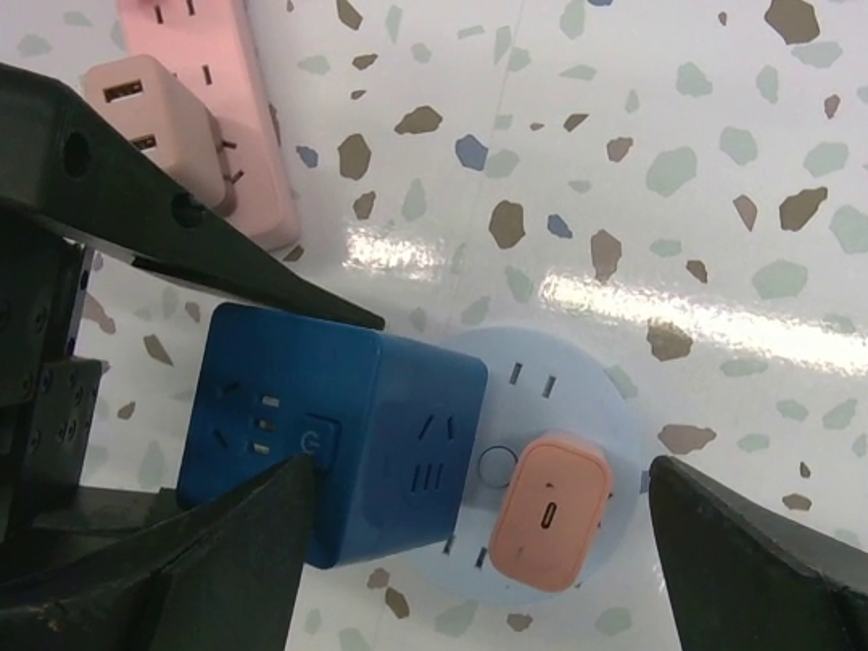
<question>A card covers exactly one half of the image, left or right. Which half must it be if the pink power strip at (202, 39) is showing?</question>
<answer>right</answer>
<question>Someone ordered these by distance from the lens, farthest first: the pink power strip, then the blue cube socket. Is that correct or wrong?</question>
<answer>correct</answer>
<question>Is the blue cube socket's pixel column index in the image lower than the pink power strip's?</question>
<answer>no</answer>
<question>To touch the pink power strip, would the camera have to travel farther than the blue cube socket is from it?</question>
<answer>yes</answer>
